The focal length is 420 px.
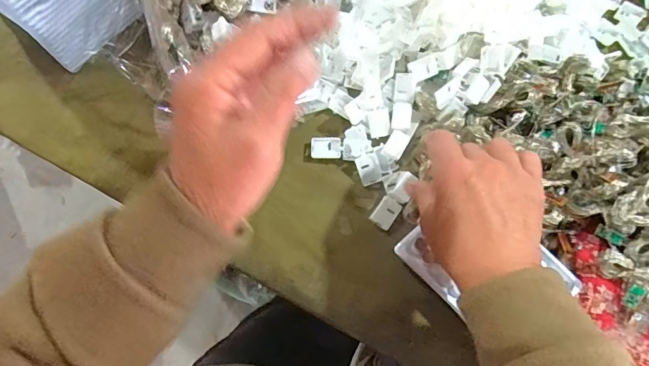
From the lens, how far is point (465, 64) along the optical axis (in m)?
0.384

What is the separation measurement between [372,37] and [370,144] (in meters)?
0.103

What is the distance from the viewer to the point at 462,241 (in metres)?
0.276

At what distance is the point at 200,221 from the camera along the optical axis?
0.704 feet

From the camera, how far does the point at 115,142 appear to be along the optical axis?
1.291 ft

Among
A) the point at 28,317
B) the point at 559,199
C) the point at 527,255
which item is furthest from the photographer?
the point at 559,199

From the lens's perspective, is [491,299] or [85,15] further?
[85,15]

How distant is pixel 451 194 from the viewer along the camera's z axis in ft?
0.943

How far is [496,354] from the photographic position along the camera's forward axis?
0.243m

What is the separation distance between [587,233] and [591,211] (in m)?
0.022

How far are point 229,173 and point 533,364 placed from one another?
189mm

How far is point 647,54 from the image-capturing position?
438 millimetres

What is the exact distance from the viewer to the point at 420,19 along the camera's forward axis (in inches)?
15.20

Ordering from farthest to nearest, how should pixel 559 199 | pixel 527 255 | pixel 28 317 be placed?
pixel 559 199 > pixel 527 255 > pixel 28 317

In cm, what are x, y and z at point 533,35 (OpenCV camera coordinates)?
(19.1, -13.4, 38.6)

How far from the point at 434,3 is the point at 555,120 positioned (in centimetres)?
14.9

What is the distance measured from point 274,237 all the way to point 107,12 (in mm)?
252

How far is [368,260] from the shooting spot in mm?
371

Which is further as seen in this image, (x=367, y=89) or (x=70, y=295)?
(x=367, y=89)

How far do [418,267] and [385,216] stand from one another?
5.3 centimetres

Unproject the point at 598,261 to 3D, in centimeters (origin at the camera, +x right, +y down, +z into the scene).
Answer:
(23.0, 6.5, 35.3)

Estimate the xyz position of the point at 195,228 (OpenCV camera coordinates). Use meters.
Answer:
(-0.066, 0.024, 0.216)
